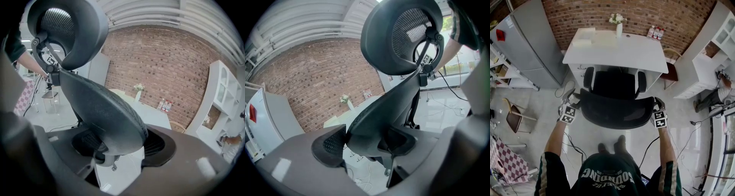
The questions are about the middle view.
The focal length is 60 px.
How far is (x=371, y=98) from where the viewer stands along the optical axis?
1.372 m

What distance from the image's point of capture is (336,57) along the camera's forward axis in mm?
1030

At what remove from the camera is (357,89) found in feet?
4.211

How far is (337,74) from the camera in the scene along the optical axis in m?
1.049

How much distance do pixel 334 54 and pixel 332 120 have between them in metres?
1.334

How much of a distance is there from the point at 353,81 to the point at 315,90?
764mm

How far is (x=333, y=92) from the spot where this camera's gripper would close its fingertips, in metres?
1.086

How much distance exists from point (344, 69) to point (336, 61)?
24.9 centimetres

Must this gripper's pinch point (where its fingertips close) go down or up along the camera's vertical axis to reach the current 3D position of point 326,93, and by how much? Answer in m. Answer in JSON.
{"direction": "up", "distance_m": 0.112}

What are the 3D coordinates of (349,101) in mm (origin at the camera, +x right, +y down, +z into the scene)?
(-326, 97, 1053)

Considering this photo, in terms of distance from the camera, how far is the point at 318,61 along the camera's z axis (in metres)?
0.823

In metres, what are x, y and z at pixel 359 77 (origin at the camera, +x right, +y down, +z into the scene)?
(-0.170, -0.463, 1.338)

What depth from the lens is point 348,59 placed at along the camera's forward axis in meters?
1.195

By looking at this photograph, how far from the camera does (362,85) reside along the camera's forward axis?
54.02 inches

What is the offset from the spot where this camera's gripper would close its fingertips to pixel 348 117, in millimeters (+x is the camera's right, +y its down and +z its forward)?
(-285, 272, 739)

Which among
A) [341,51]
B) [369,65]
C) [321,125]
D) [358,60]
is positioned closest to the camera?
[321,125]

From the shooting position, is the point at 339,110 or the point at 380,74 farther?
the point at 380,74

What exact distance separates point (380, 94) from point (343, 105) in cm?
111.4

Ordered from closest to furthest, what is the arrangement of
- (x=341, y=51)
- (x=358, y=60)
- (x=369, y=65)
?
1. (x=341, y=51)
2. (x=358, y=60)
3. (x=369, y=65)

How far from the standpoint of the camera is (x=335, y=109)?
0.994 metres

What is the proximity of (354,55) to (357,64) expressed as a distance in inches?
10.36

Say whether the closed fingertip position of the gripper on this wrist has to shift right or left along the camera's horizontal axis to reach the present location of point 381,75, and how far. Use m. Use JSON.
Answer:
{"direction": "right", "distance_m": 0.449}

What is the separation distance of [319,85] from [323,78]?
0.156m

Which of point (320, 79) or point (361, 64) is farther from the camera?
point (361, 64)

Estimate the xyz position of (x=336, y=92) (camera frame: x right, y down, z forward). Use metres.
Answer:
(-0.565, -0.084, 1.030)

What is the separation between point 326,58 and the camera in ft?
2.974

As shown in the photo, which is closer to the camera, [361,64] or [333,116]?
[333,116]
